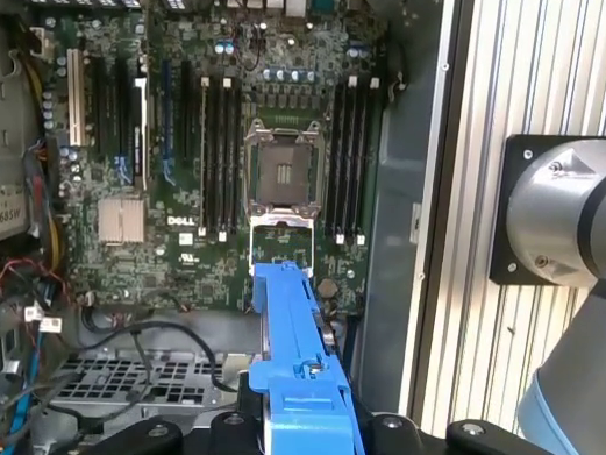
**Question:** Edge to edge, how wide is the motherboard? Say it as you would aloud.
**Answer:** Twelve inches.

